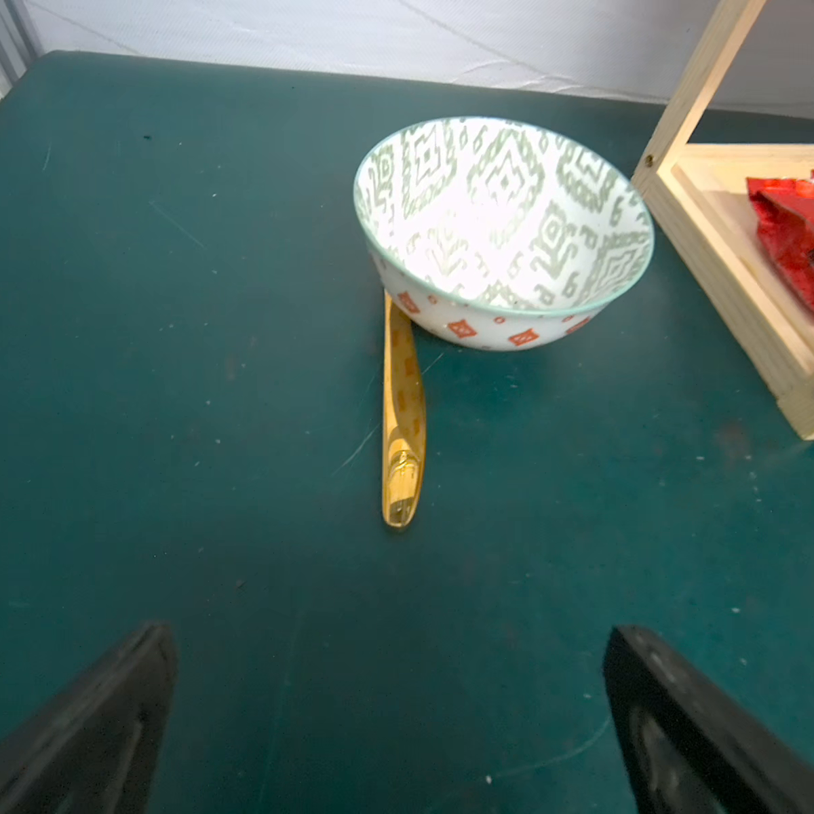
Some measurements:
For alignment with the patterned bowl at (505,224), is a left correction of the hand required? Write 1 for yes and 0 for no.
0
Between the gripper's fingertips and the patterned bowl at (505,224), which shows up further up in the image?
the patterned bowl at (505,224)
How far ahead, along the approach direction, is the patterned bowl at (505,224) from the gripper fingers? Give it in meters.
approximately 0.182 m
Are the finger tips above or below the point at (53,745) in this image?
above
